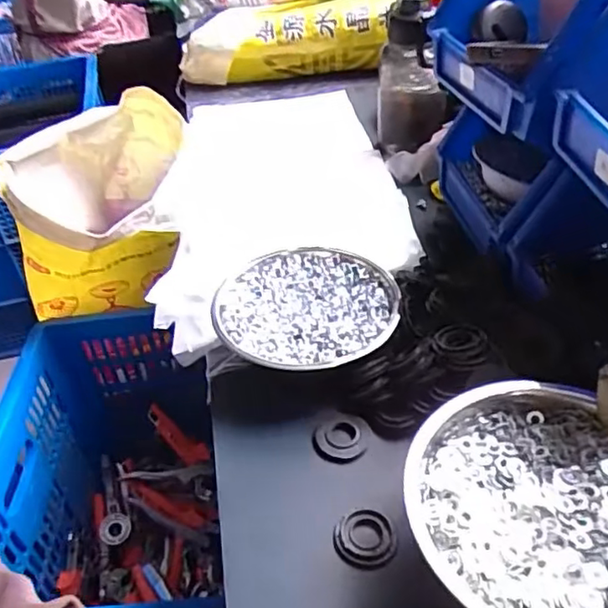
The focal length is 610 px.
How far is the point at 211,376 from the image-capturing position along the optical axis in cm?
57.9

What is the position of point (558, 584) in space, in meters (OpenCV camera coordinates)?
(0.141, 0.156, 0.340)

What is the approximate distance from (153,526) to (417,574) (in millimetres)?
687

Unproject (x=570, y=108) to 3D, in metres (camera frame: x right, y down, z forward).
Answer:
(0.206, -0.151, 0.474)

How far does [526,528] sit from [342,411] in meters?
0.192

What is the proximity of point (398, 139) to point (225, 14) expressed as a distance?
47.7 centimetres

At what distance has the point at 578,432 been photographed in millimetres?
424

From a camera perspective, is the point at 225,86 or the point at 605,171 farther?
the point at 225,86

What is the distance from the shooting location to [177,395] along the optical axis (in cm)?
107.4

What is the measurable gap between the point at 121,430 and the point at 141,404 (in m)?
0.079

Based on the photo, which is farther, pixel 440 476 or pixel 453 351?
pixel 453 351

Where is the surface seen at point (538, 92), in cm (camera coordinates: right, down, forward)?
(19.2, -17.3, 50.3)

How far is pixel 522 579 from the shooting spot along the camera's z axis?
34.6 centimetres

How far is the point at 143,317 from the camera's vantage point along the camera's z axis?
94.7cm

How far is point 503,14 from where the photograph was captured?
625mm

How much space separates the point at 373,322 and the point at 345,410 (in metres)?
0.084

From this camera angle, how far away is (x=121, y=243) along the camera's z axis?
828mm

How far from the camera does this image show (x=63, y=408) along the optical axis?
0.970m

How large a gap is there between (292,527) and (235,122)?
2.690 ft

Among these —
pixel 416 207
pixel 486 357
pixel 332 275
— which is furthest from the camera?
pixel 416 207

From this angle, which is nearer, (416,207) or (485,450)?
(485,450)

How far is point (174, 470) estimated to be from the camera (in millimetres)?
1028

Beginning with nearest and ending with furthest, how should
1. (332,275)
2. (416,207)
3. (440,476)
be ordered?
(440,476) → (332,275) → (416,207)
